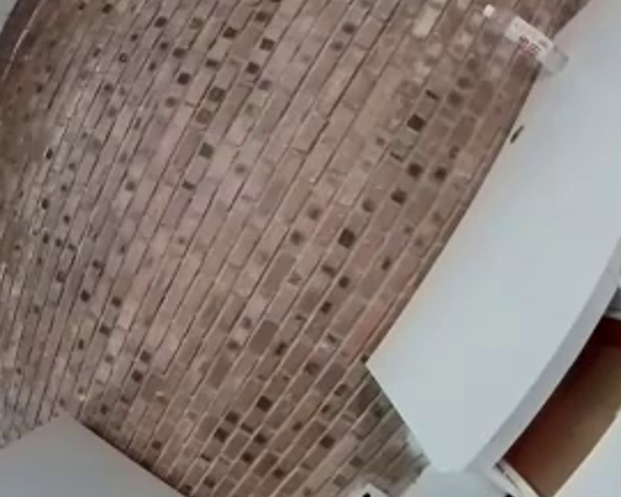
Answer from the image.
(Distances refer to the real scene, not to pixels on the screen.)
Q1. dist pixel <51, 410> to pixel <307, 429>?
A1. Approx. 102 cm.

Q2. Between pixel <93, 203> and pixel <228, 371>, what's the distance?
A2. Approx. 73 cm.

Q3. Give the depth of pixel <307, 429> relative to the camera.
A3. Approx. 101 cm.

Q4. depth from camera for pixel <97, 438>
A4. Approx. 92 cm.

